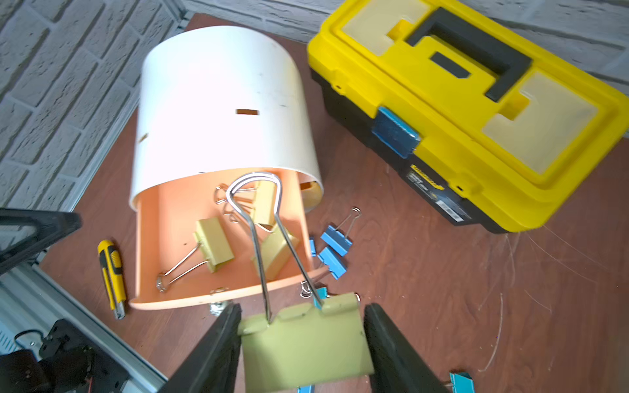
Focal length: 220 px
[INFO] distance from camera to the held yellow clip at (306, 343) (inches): 3.1
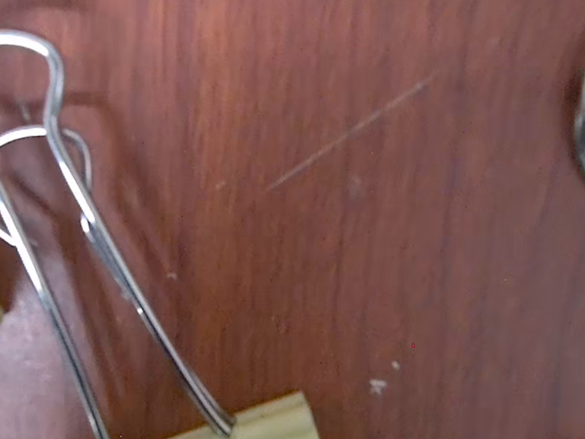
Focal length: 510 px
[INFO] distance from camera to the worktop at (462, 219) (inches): 3.3
